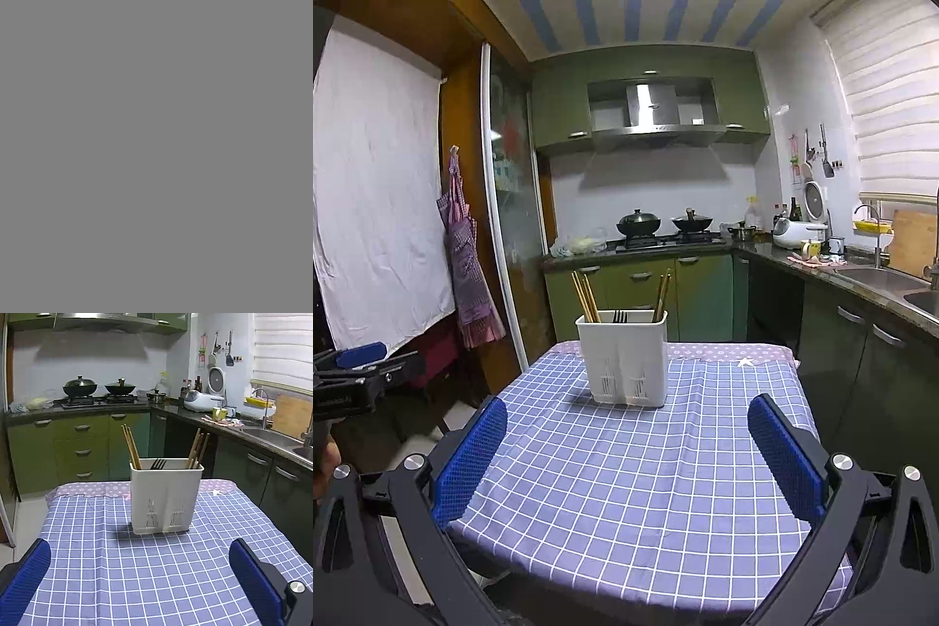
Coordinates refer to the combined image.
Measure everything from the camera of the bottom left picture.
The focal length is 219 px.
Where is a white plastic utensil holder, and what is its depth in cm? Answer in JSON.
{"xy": [165, 495], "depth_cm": 44.0}
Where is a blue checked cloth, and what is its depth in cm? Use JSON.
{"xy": [141, 596], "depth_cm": 33.3}
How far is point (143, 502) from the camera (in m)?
0.442
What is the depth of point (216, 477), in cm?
131.2
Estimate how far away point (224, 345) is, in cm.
160.5
